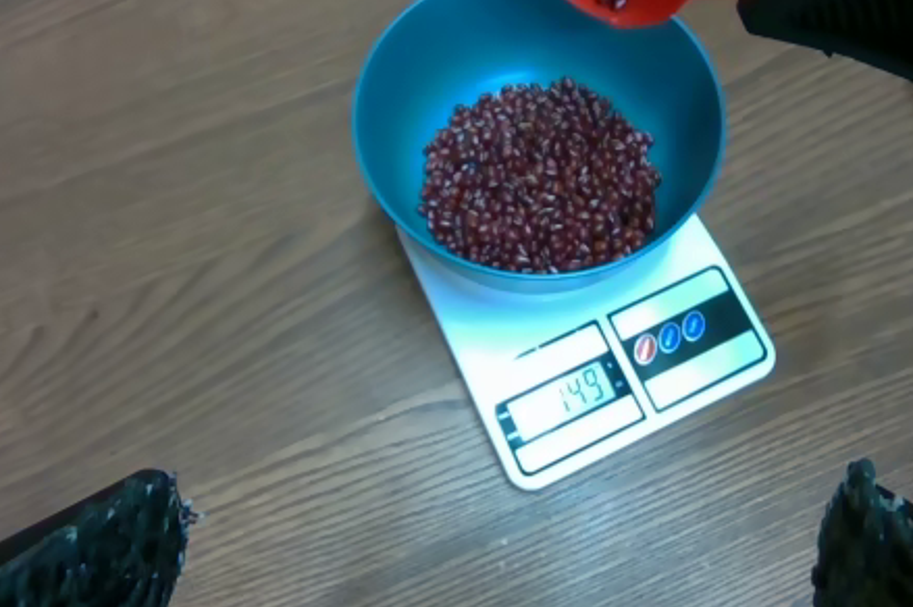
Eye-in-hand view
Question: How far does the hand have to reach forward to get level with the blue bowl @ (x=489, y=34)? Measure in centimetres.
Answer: About 30.7 centimetres

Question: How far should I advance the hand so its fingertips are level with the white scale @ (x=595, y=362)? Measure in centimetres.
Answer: About 21.8 centimetres

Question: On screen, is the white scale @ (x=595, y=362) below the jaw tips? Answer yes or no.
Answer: No

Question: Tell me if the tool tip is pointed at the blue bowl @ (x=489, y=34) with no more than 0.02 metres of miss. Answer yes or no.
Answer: No

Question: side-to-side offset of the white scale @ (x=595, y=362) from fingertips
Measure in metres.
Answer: 0.042 metres to the right

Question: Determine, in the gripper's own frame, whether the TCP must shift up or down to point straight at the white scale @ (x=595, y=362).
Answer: Down

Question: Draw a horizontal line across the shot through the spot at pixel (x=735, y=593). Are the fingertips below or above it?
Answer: Above

